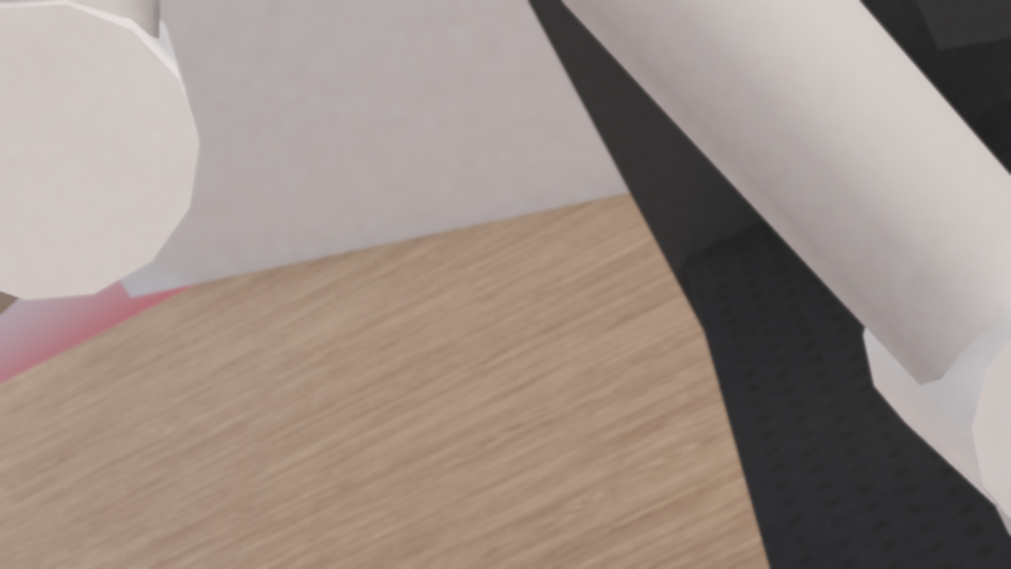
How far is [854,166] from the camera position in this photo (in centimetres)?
56.5

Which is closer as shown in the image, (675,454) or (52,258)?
(52,258)

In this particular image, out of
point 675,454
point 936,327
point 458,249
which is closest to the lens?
point 936,327

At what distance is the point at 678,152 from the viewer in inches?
52.16

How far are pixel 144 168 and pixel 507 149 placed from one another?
383.7 centimetres

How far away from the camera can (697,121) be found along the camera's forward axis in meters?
0.568

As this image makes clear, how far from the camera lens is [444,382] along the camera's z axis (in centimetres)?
388.2

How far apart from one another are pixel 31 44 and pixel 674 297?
10.488ft

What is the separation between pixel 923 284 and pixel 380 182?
407.7 cm

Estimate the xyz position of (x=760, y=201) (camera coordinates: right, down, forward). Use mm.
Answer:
(70, -23, 583)

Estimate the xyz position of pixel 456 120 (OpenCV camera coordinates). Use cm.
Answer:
(-10.2, -33.9, 440.3)

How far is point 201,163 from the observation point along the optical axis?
491.9 cm

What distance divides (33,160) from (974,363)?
258mm

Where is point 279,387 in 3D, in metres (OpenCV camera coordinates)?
(-0.454, 0.207, 4.279)

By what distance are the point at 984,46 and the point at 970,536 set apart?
46.5 cm

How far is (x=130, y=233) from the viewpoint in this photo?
0.551 m

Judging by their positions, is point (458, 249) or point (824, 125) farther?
point (458, 249)

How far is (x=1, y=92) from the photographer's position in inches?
21.04

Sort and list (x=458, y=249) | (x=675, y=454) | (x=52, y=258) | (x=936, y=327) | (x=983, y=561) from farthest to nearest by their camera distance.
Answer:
1. (x=458, y=249)
2. (x=675, y=454)
3. (x=983, y=561)
4. (x=936, y=327)
5. (x=52, y=258)

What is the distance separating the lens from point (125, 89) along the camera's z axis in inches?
21.27

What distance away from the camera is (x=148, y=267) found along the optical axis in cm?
525.7

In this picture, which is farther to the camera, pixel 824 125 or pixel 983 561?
pixel 983 561

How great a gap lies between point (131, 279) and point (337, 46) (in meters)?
1.151
